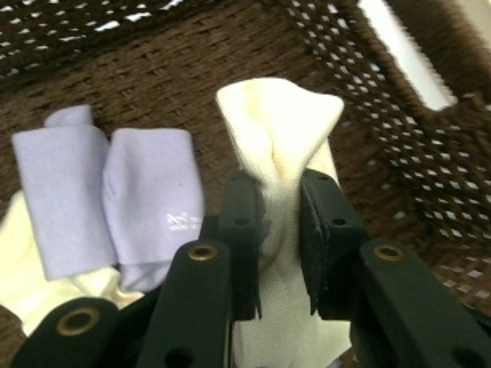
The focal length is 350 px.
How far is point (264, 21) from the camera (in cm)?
27.1
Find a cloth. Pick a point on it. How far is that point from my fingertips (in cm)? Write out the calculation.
Where the fingertips would meet: pixel (273, 199), depth: about 11.4 cm
Cloth: pixel (152, 194), depth: about 21.2 cm
Forward = object depth - fingertip depth = 21.2 - 11.4 = 9.8 cm
Right of the fingertips: about -6.5 cm
Down from the fingertips: about 0.4 cm
Straight-line distance = sqrt(forward^2 + right^2 + down^2) = sqrt(9.8^2 + (-6.5)^2 + 0.4^2) = 11.8 cm
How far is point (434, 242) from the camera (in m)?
0.252
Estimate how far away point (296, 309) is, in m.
0.112
